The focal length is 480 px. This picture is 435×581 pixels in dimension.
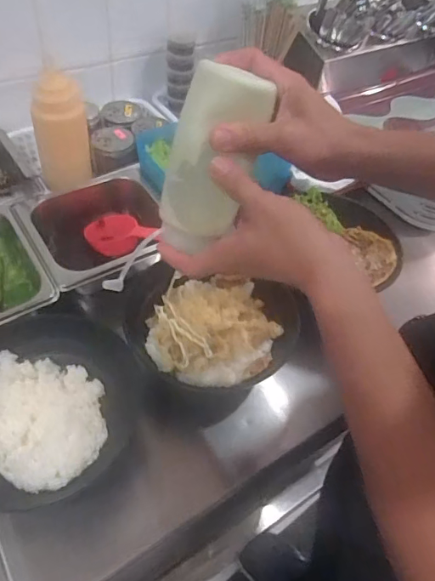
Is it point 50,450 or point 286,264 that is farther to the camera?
point 50,450

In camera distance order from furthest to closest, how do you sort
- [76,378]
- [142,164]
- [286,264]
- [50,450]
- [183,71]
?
[183,71]
[142,164]
[76,378]
[50,450]
[286,264]

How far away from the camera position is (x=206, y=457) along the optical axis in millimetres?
498

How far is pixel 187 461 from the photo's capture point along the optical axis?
1.624 ft

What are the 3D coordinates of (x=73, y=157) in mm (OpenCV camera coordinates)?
(-187, -172, 613)

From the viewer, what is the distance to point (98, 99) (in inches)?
30.38

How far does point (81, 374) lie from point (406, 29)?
826 mm

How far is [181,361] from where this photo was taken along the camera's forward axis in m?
0.487

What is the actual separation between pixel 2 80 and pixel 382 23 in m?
0.638

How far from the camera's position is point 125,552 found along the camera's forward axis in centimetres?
43.2

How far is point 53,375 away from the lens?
0.488 m

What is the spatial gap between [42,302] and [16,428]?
13.2 cm

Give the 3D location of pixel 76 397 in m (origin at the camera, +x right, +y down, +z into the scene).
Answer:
(-0.139, 0.104, 0.478)

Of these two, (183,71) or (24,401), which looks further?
(183,71)

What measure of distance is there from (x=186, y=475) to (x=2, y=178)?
0.490 metres

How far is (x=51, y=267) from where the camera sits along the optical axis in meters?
0.534

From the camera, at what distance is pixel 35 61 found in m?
0.682

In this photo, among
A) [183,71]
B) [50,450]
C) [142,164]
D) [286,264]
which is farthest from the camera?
[183,71]

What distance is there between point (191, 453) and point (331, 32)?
69.6cm

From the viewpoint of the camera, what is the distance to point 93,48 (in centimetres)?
71.9

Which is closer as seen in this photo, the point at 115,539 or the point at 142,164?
the point at 115,539

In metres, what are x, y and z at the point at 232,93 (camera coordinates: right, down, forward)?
(0.012, -0.153, 0.365)

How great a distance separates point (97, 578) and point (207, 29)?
80.1 cm
